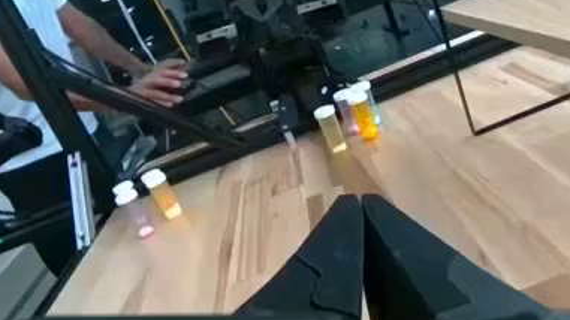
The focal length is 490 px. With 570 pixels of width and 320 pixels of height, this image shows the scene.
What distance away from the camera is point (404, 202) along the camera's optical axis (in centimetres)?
47.0

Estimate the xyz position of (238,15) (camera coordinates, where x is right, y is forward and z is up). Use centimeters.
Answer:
(-5.4, 57.1, 17.1)

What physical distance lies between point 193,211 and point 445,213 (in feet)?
1.16

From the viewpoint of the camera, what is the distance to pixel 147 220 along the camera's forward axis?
675 millimetres

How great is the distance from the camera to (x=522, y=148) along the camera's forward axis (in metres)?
0.47

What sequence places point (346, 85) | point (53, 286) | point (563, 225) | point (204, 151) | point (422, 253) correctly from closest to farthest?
1. point (422, 253)
2. point (563, 225)
3. point (53, 286)
4. point (346, 85)
5. point (204, 151)

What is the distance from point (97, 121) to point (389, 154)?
0.50 metres

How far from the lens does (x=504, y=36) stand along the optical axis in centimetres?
34.6

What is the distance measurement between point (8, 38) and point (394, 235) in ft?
2.51

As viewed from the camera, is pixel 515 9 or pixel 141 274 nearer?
pixel 515 9

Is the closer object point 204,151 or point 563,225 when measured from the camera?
point 563,225

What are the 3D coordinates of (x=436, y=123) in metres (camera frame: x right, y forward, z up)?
(0.191, 0.598, 0.046)

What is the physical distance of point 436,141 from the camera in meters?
0.56

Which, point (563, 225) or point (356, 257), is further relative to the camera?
point (563, 225)

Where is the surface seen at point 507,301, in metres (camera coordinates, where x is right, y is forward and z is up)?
(0.028, 0.060, -0.018)

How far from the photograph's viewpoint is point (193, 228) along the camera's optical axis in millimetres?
618

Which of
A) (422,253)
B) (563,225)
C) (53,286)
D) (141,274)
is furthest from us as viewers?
(53,286)

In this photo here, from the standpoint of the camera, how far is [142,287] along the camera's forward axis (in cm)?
53.5

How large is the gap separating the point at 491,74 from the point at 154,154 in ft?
1.95

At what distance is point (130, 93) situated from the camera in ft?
2.52

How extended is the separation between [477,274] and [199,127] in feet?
2.36

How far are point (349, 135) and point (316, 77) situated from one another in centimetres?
11.6

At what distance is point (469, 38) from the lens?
85.4 cm
